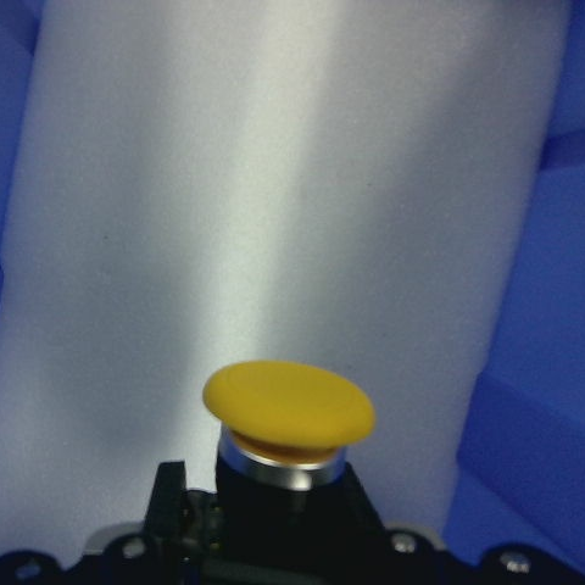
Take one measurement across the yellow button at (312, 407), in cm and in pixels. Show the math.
Actual span ≈ 4.5 cm
Opposite edges: (203, 394), (375, 416)
Span in pixels = √((375 - 203)² + (416 - 394)²) = 173 px
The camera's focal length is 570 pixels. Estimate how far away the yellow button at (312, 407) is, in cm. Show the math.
Depth = focal length · actual span / span in pixels = 570 · 4.5 / 173 = 14.8 cm
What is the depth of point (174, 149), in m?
0.193
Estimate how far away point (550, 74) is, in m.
0.192
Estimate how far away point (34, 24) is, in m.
0.181
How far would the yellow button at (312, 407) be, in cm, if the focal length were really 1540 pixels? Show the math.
Depth = focal length · actual span / span in pixels = 1540 · 4.5 / 173 = 40.1 cm
